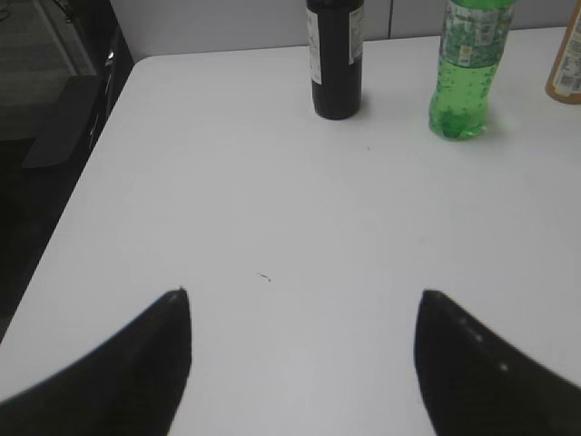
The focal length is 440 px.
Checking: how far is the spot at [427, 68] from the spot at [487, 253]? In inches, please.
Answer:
Around 12 in.
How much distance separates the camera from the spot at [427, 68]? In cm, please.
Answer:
The spot at [427, 68] sits about 61 cm away.
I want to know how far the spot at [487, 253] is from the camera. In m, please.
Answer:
Roughly 0.40 m.
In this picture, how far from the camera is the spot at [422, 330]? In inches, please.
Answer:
It's roughly 4 in from the lens.
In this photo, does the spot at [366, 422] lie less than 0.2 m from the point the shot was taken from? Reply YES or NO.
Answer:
NO.
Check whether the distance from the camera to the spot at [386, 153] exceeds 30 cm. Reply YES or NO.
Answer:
YES.
